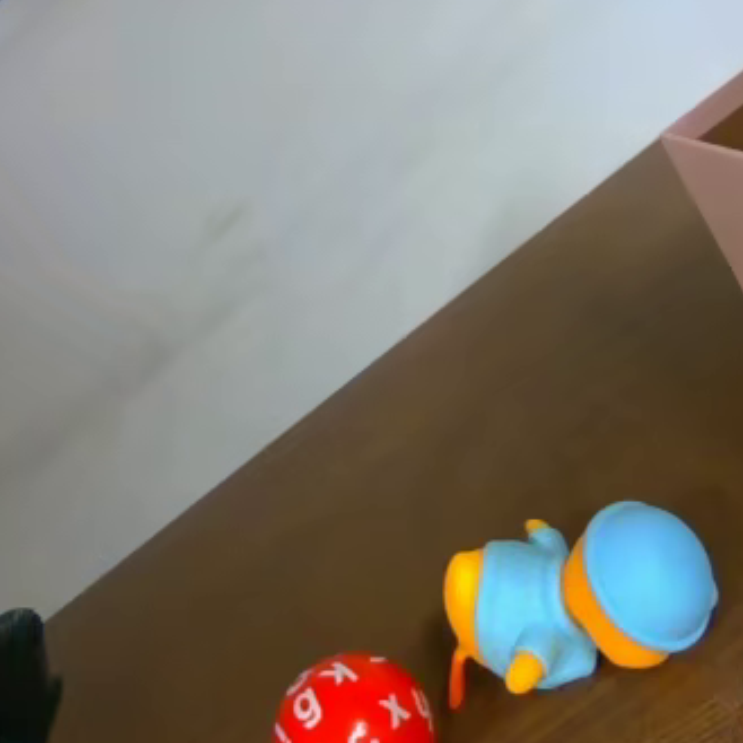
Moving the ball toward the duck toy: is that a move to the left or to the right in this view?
Right
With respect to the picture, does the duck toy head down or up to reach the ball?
Down
